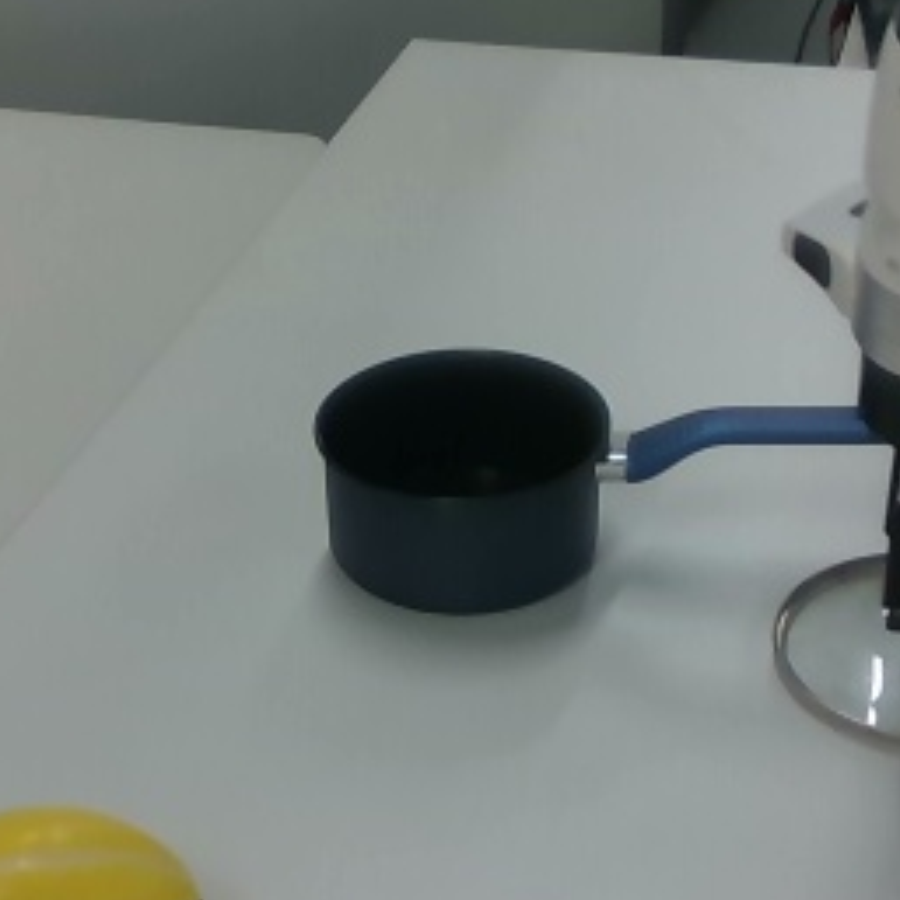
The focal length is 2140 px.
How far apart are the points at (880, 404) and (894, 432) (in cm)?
1.5
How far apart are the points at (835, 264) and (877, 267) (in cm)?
4.6
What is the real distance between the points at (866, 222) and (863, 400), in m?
0.106
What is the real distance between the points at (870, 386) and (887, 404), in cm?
1.3
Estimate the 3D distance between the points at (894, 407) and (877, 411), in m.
0.014
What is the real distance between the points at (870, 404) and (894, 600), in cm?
9.7
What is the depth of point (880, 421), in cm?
100.9
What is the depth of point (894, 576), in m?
1.024
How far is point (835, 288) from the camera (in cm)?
99.3
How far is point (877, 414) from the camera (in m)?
1.008
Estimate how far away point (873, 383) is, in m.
1.000
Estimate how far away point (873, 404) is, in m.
1.007
